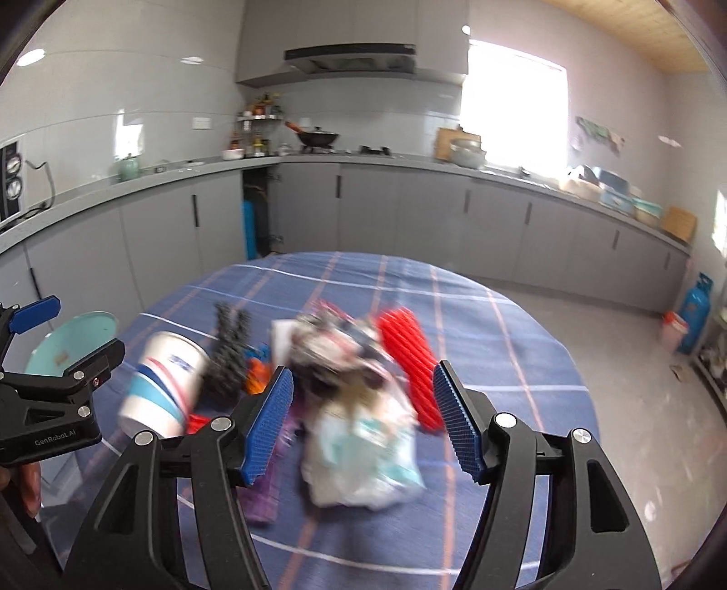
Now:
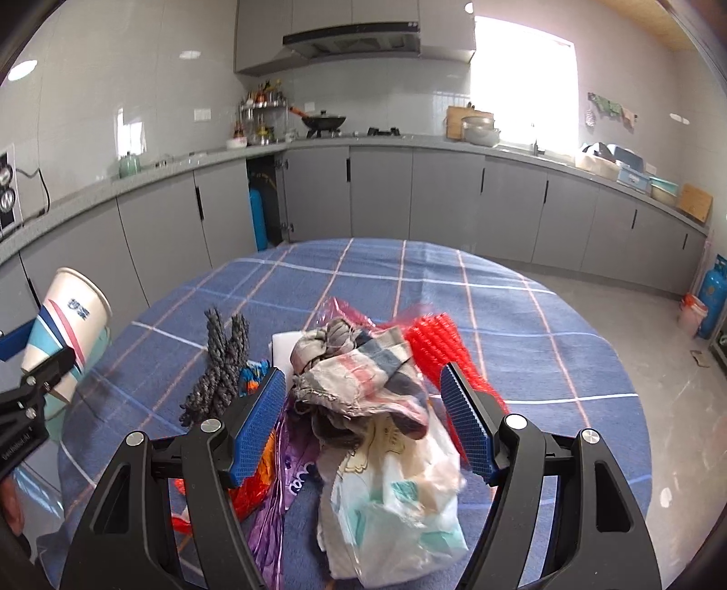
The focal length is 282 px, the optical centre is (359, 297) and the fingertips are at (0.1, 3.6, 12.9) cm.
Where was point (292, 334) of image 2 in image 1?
[289, 323]
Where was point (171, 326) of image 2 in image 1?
[178, 318]
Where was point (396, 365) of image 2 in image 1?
[369, 343]
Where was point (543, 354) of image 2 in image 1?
[499, 352]
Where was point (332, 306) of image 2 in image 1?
[320, 307]
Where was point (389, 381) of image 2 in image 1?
[364, 354]
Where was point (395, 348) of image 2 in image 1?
[369, 332]
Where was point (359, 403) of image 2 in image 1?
[340, 364]
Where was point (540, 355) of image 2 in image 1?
[496, 353]
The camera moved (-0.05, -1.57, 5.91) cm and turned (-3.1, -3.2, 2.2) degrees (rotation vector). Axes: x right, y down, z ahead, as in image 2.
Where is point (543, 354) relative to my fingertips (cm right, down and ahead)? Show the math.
Match in image 1: (499, 352)
Lens distortion: too large to triangulate
Depth by eye ~ 24.1 cm
Right of the camera ~ 18.9 cm
Down from the camera ~ 5.8 cm
From the fingertips = (right, down, depth) - fingertips = (18.9, 5.8, 24.1) - (0.1, 3.6, 12.9) = (18.8, 2.2, 11.2) cm
Between the fingers? no
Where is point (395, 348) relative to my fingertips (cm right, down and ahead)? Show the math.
Match in image 1: (369, 332)
Lens distortion: small
With the camera's turn undone = (369, 332) rotated by (3.1, 3.2, -2.2) degrees = (386, 316)
Parallax in y = 316 - 348 = -32 px
Pixels from centre = 316 - 297 = 19 px
Depth = (focal length * move down - pixels from centre * move ahead) / parallax = (282 * (-1.57) - 19 * 5.91) / (-32) = (-442.74 - 112.29) / (-32) = -555.03 / (-32) = 17.3 cm
Right of the camera = (x - centre x) * depth / focal length = (395 - 359) * 17.3 / 282 = 2.2 cm
Down from the camera = (y - centre y) * depth / focal length = (348 - 297) * 17.3 / 282 = 3.1 cm
From the fingertips = (right, down, depth) - fingertips = (2.2, 3.1, 17.3) - (0.1, 3.6, 12.9) = (2.1, -0.5, 4.4) cm
Between the fingers? no
